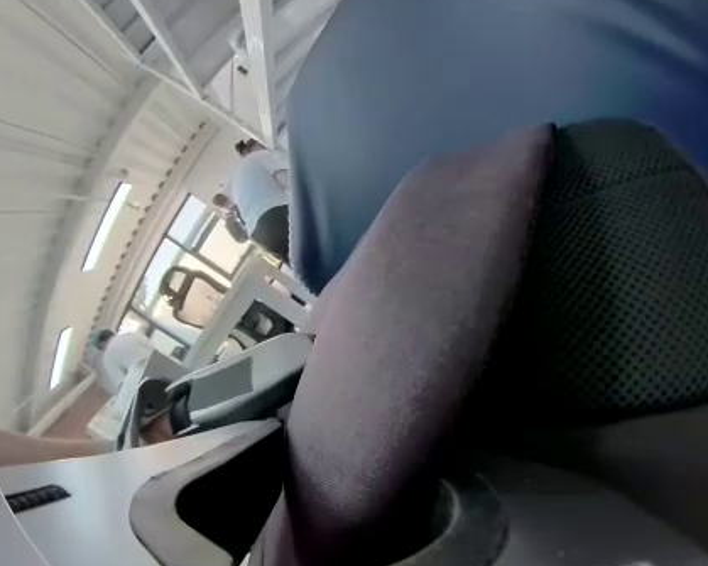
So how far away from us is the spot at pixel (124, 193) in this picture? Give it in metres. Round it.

2.2

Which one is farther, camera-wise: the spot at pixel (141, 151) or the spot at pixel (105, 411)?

spot at pixel (105, 411)

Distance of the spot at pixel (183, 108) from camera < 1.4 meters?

no

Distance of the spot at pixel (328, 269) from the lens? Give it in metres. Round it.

0.3

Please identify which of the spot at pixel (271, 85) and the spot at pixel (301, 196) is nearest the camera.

spot at pixel (301, 196)

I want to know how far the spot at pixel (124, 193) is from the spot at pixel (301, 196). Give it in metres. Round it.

3.3

